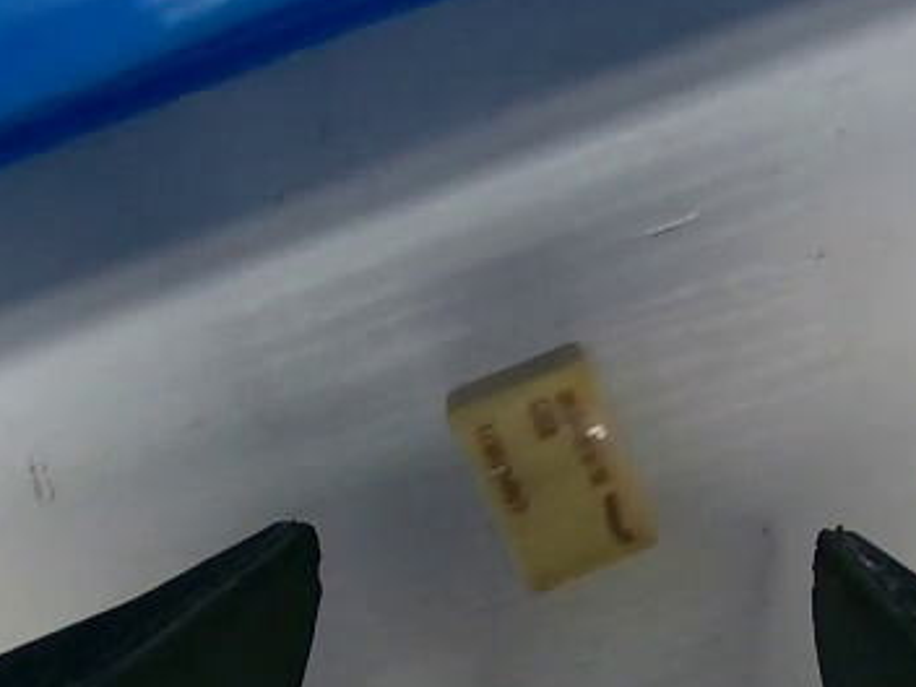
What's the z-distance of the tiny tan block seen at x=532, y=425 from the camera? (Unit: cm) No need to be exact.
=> Close to 15 cm.
